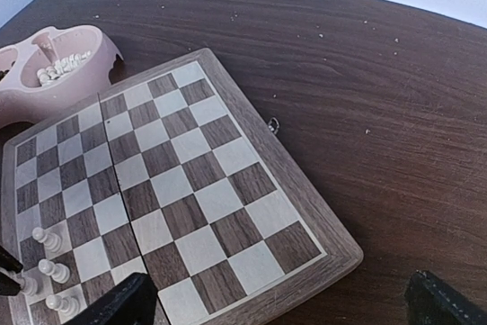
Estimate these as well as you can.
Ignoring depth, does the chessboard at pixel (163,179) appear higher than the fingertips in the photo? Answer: yes
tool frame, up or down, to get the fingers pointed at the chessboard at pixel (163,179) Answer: down
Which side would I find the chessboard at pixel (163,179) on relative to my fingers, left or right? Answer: left
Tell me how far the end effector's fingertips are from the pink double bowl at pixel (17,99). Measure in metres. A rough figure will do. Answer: 0.40 metres
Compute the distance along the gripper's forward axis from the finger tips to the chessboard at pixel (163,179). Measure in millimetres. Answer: 142 millimetres
